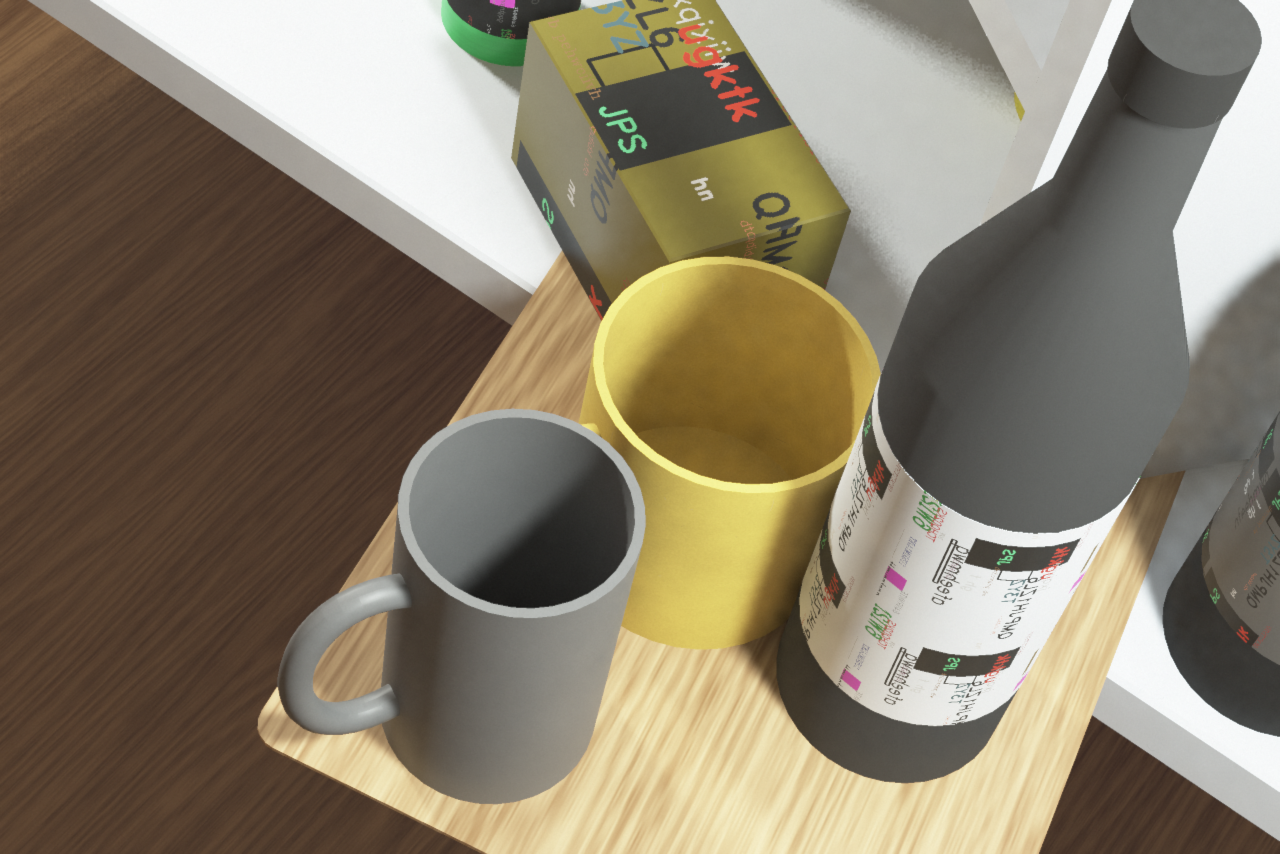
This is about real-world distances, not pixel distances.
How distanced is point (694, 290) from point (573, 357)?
9.2 centimetres

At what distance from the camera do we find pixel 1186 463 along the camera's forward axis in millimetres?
808

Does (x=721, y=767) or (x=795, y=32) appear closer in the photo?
(x=721, y=767)

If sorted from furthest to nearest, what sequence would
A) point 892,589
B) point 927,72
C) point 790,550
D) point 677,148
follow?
point 927,72 > point 677,148 > point 790,550 > point 892,589

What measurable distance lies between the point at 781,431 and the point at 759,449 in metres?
0.018

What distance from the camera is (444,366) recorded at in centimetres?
173.0

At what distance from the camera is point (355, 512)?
1.644 meters

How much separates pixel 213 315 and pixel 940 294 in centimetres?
121.6

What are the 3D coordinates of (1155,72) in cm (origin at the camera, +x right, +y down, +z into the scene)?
(11.3, -7.8, 49.8)

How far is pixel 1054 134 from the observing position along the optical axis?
620 mm

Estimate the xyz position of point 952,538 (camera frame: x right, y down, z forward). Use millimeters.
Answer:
(84, 30, 612)

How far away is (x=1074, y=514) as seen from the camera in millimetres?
598

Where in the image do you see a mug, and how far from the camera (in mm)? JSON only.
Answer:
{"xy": [469, 657], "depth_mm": 629}

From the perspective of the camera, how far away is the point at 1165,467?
806 mm

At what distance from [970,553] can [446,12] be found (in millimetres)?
371

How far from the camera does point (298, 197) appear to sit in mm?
1806

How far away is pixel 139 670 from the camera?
154.8 centimetres

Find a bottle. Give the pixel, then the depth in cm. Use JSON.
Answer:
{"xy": [1012, 420], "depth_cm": 57.0}

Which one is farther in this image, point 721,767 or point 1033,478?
point 721,767
